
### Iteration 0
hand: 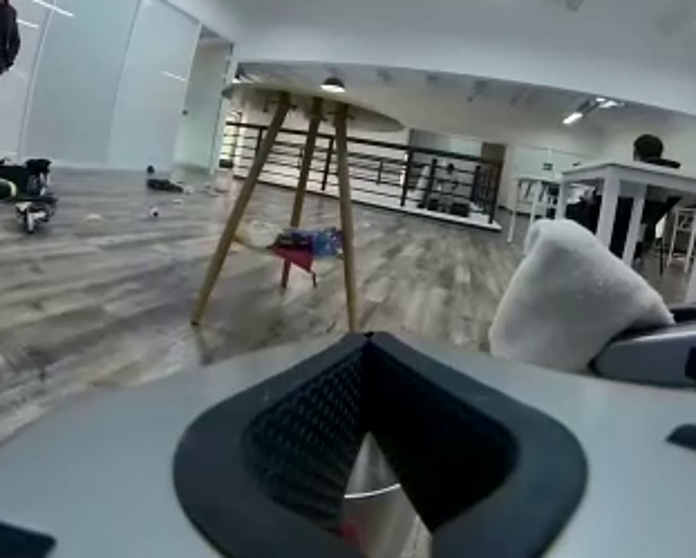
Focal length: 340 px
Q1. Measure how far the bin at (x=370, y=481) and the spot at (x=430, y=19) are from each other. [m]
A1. Approximately 5.36 metres.

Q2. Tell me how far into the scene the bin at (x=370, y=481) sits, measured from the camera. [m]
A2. I'd say 0.62 metres.

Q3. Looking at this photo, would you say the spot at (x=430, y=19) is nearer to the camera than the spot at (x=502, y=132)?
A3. Yes


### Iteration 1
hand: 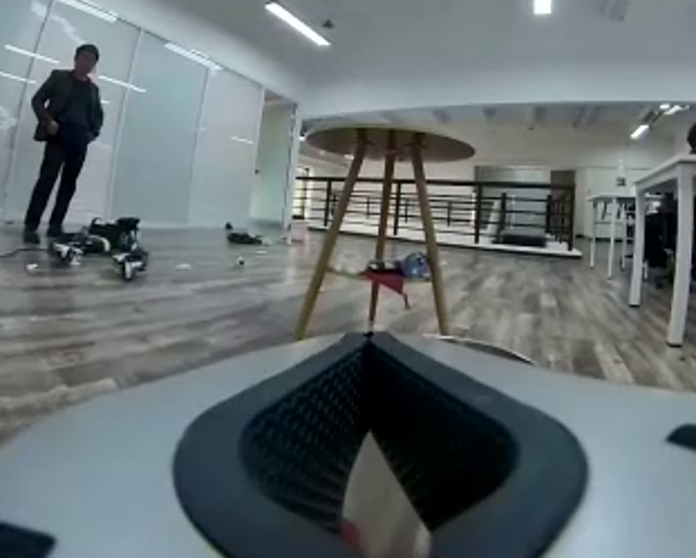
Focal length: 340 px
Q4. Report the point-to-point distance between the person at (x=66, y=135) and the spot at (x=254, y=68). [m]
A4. Looks like 3.48 metres.

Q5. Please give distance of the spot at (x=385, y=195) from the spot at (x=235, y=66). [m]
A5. I'd say 4.52 metres.

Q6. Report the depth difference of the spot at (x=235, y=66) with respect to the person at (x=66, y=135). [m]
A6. by 2.22 metres

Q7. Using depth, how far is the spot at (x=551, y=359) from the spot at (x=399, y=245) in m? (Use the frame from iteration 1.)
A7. It's about 3.75 metres.

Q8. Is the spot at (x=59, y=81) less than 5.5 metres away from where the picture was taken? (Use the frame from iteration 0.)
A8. Yes

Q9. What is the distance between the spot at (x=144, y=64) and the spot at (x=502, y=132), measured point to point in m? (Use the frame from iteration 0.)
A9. About 5.83 metres, straight-line.

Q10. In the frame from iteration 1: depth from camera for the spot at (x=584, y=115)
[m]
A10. I'd estimate 4.74 metres.

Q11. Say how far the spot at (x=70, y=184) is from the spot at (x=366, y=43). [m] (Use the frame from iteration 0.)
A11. Looks like 4.33 metres.

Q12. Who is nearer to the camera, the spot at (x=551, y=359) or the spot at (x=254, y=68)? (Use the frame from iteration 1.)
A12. The spot at (x=551, y=359) is closer to the camera.

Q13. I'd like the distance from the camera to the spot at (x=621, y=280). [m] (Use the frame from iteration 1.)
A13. Estimated at 2.49 metres.

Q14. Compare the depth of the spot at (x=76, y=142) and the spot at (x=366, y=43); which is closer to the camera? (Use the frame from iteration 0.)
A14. The spot at (x=76, y=142), by the look of it.

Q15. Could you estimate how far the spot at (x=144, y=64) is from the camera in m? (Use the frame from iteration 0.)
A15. Roughly 3.45 metres from the viewpoint.

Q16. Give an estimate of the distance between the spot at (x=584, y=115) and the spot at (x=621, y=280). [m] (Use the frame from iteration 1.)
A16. Close to 4.12 metres.

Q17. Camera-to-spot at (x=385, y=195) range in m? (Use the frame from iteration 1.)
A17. That's 1.27 metres.

